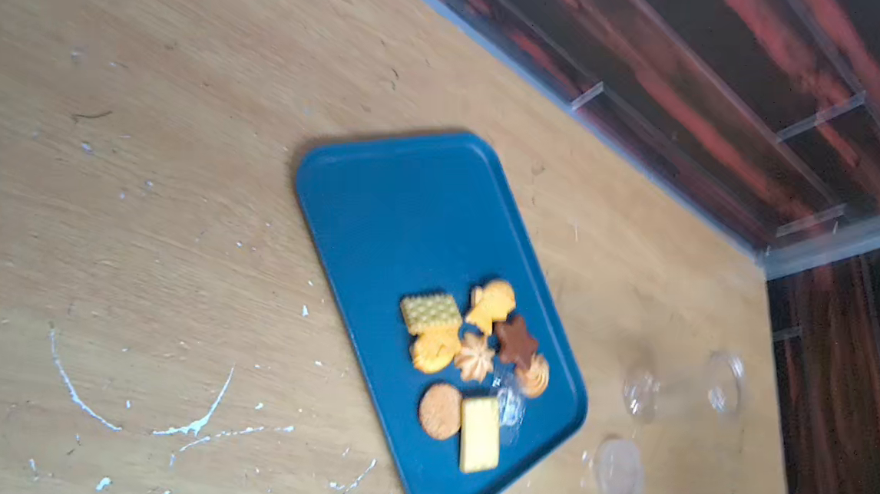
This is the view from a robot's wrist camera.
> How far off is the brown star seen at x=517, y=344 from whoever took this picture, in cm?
approximately 48.6 centimetres
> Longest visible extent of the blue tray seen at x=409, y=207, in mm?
approximately 311 millimetres
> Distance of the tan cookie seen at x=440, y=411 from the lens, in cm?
approximately 42.6 centimetres
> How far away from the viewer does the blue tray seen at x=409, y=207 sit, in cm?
approximately 47.1 centimetres
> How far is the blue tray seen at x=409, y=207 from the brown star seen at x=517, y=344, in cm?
approximately 15.5 centimetres
